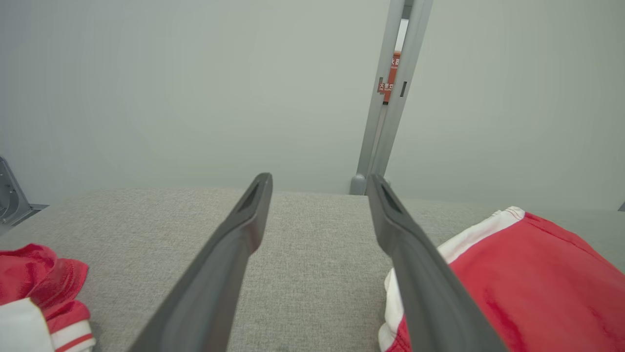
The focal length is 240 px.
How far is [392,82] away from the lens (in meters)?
0.555

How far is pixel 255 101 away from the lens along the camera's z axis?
1.860 ft

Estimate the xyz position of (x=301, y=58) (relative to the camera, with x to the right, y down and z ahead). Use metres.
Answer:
(-0.025, -0.243, 0.525)

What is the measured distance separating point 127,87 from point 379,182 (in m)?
0.665

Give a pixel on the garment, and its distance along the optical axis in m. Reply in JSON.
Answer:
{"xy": [527, 288], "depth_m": 0.196}

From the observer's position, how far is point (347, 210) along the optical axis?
12.74 inches

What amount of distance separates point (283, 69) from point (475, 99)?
1.505ft

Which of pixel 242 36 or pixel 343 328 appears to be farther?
pixel 242 36

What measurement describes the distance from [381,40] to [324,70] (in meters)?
0.137

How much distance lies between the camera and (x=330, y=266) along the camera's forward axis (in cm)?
23.0

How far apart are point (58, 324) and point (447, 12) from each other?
2.279 feet

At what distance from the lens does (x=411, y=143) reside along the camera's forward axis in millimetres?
616

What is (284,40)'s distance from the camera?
0.508 m

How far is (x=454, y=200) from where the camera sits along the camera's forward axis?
2.301ft

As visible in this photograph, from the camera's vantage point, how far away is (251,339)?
16.9 cm

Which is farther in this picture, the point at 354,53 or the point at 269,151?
the point at 269,151

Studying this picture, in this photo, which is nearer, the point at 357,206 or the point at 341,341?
the point at 341,341

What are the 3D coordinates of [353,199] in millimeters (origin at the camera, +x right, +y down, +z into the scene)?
(62, 47, 360)
